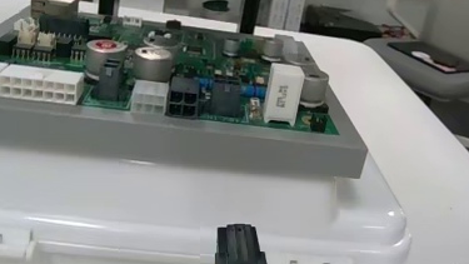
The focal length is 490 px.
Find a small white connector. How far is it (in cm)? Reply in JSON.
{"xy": [144, 95], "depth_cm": 20.8}
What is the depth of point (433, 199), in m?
0.487
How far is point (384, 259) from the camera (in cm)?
23.3
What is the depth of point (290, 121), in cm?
22.0
